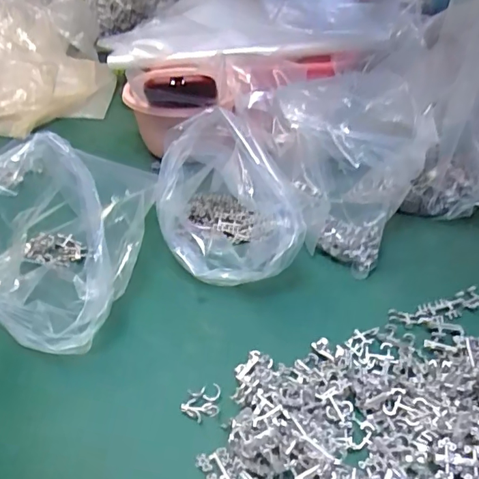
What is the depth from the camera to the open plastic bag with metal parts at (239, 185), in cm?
46.8
